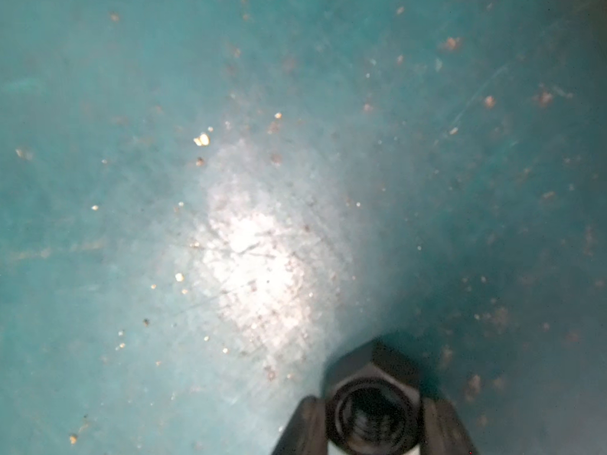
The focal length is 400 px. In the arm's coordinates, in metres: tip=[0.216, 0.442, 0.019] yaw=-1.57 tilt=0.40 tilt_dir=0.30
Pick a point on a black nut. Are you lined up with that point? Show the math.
Black nut: at (371, 429)
Spot straight below the gripper: (365, 424)
Offset right in the image ≈ 0.002 m
Offset up in the image ≈ 0.002 m
Image right, in the arm's axes = (cos(yaw), sin(yaw)) = (cos(-1.57), sin(-1.57)) = (0.001, -1.000)
Image up, in the arm's axes = (-sin(yaw), cos(yaw)) = (1.000, 0.001)
Move = offset right * image right + offset up * image up = 0.002 * (0.001, -1.000) + 0.002 * (1.000, 0.001) = (0.002, -0.002) m
Goal = tip + move = (0.216, 0.442) + (0.002, -0.002) = (0.218, 0.440) m
Length of the move = sqrt(0.002^2 + (-0.002)^2) = 0.003 m
Lined up (within 0.02 m)? 0.003 < 0.02, so yes
